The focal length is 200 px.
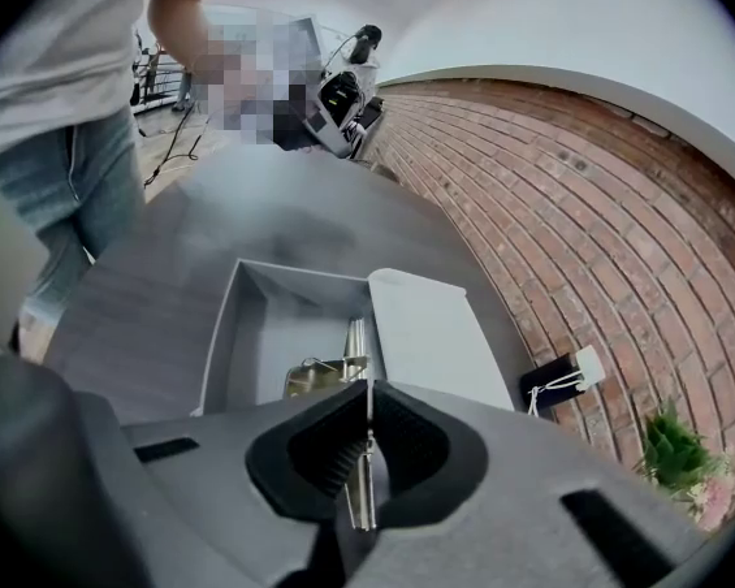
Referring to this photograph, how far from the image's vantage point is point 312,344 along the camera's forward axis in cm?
20.1

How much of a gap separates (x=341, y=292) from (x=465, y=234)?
0.676 m

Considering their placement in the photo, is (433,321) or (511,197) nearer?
(433,321)

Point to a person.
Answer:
[76,113]

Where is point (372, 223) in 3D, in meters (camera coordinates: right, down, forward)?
(0.011, -0.157, 0.416)

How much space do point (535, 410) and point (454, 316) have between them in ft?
0.928

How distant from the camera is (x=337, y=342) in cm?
21.5

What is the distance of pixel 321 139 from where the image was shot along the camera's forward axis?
0.207 metres

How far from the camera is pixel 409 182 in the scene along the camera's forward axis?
3.728 ft

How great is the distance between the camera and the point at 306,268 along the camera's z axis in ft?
0.843

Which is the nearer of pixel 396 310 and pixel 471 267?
pixel 396 310

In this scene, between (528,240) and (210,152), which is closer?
(210,152)

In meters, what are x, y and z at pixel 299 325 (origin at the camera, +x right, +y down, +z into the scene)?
(-0.073, 0.035, 0.205)

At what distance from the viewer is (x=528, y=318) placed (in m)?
0.440

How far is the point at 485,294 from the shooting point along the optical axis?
1.569ft

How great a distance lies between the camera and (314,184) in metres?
0.411

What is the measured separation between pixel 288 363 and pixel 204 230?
212 millimetres

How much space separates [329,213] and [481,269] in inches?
19.87

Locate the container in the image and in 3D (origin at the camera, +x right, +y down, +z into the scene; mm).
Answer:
[234, 327], at (-122, 32, 161)
